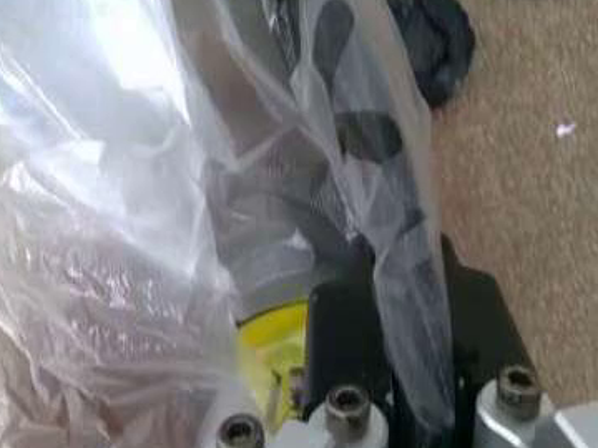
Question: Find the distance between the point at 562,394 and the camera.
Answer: 11.5 in

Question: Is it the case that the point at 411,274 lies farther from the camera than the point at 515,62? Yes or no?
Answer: no

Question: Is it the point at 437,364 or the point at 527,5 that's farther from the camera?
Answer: the point at 527,5

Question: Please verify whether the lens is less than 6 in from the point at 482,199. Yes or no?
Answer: no

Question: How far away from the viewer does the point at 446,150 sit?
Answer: 13.3 in

